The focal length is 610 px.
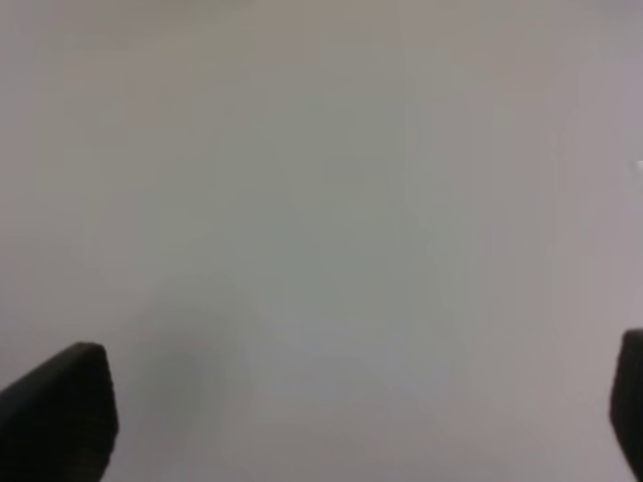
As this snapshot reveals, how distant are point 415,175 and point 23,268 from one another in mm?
162

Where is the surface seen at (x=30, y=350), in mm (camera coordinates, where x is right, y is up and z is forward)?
(-114, -41, 236)

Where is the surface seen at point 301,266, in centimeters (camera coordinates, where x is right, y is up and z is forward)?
(-1.0, -0.9, 24.4)

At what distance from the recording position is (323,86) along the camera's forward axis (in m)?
0.27

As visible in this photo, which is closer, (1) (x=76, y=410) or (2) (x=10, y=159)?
(1) (x=76, y=410)

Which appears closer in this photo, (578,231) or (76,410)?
(76,410)

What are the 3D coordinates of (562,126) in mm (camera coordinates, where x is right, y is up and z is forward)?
(99, 50, 259)

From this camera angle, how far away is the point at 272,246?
0.25 m

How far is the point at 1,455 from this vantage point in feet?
0.29

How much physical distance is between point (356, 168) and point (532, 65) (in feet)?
0.29

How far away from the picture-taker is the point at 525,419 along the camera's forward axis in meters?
0.23

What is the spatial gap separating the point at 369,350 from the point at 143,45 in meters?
0.17

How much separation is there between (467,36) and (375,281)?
118 mm

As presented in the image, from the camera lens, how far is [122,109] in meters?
0.26

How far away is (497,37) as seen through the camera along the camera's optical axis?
26.9 cm

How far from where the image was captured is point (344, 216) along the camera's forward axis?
0.25m

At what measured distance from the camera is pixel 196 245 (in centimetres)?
24.7

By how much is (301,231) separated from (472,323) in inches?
3.03

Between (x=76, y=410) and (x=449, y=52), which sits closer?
(x=76, y=410)

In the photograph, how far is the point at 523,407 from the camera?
23.0 centimetres

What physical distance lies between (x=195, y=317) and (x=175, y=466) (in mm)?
55
